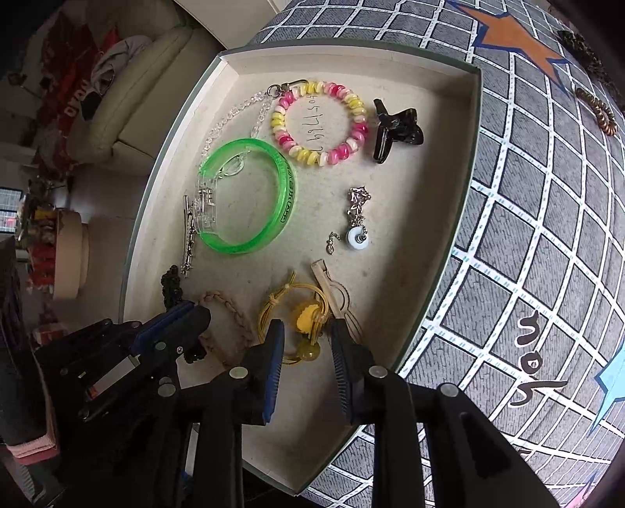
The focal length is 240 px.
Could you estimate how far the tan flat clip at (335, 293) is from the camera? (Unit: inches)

5.3 inches

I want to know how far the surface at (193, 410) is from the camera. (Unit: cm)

6.5 centimetres

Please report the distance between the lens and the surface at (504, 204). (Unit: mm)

103 millimetres

